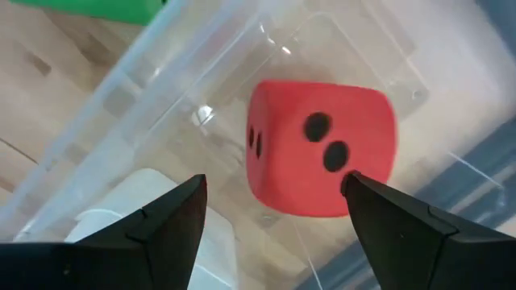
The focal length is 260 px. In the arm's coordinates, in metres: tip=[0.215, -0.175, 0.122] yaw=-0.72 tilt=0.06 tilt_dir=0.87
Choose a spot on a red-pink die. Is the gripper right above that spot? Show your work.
Red-pink die: pixel (318, 149)
Where the gripper would land: (275, 153)
Offset right in the image ~ 0.026 m
Offset up in the image ~ 0.001 m
Image right, in the arm's axes = (cos(yaw), sin(yaw)) = (cos(-0.72), sin(-0.72)) = (0.752, -0.659)
Image up, in the arm's axes = (-sin(yaw), cos(yaw)) = (0.659, 0.752)
Move = offset right * image right + offset up * image up = 0.026 * (0.752, -0.659) + 0.001 * (0.659, 0.752) = (0.020, -0.016) m
Goal = tip + move = (0.215, -0.175) + (0.020, -0.016) = (0.235, -0.191) m
Length of the move = sqrt(0.020**2 + (-0.016)**2) = 0.026 m
Lined up (within 0.02 m)? 0.026 >= 0.02, so no
